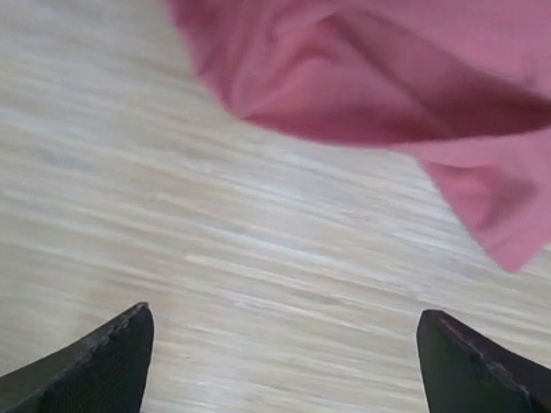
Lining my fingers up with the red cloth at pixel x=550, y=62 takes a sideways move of 0.111 meters right.
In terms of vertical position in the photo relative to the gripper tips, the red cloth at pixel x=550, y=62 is further up.
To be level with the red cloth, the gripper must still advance 0.125 meters.
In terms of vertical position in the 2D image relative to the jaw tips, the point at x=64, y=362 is further down.
